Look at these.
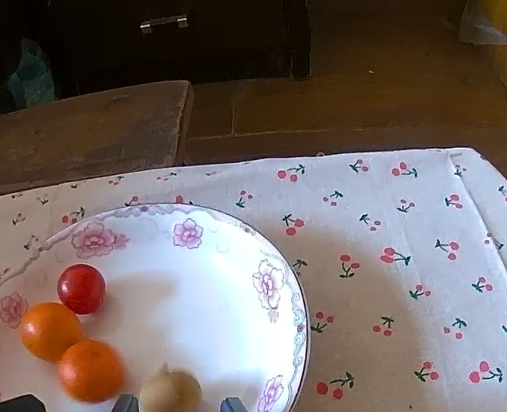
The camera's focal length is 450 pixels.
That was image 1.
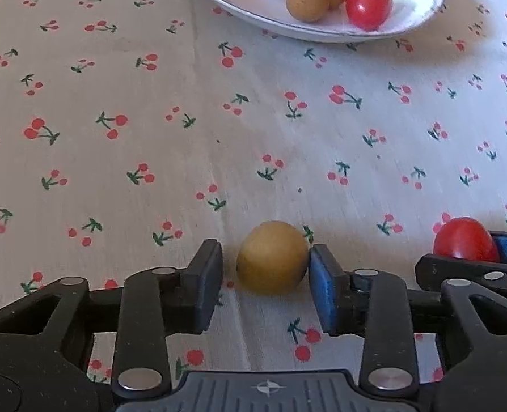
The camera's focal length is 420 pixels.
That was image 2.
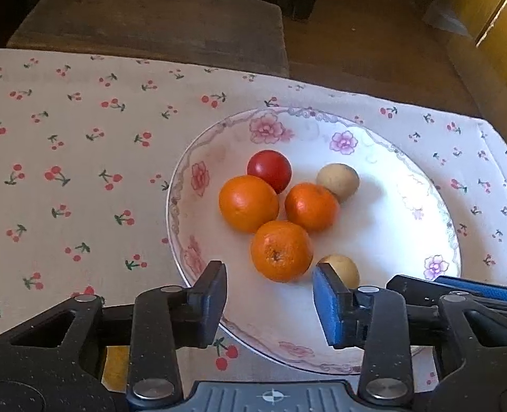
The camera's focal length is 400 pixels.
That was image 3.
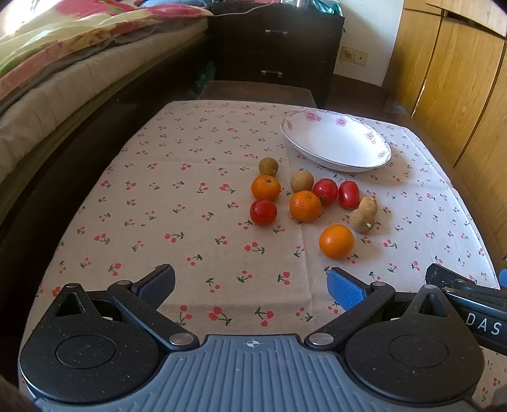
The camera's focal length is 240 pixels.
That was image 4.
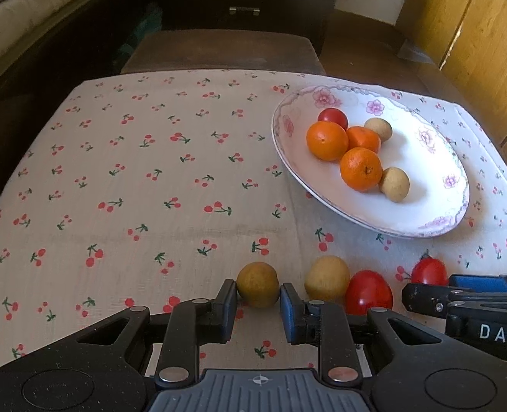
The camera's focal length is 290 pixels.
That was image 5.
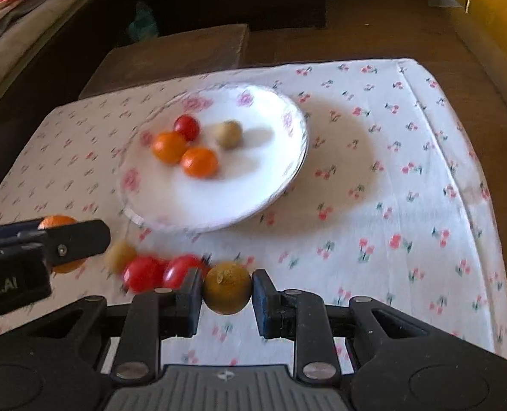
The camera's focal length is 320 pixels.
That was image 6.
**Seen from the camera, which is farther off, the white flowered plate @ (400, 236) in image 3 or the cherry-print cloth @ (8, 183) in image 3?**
The white flowered plate.

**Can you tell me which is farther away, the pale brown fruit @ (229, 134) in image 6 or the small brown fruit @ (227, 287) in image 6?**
The pale brown fruit.

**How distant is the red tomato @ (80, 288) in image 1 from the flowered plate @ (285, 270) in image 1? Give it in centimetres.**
11.0 cm.

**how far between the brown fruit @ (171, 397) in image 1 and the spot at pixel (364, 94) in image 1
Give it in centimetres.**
80.9 cm.

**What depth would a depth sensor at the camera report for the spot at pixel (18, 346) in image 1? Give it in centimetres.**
21.9 cm.

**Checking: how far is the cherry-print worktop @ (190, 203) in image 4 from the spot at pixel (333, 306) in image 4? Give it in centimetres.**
18.3 cm.

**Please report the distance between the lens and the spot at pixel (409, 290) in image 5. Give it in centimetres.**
16.0 cm.

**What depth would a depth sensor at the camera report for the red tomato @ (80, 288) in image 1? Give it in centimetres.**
22.8 cm.

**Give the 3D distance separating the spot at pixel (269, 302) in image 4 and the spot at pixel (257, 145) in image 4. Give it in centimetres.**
24.3 cm.

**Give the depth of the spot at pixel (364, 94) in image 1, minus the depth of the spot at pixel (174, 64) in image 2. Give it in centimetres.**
66.7 cm.

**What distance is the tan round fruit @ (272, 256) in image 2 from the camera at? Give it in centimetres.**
14.6 cm.

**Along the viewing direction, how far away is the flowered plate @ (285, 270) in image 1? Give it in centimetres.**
21.6 cm.

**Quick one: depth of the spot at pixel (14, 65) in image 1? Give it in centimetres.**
74.3 cm.

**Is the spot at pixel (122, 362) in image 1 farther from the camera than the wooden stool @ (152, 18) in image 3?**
No.

